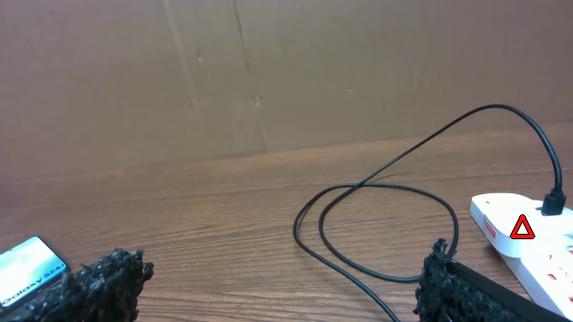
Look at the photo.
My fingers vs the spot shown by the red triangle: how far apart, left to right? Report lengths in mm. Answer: 214 millimetres to the right
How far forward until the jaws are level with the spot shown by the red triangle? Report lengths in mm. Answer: 141 millimetres
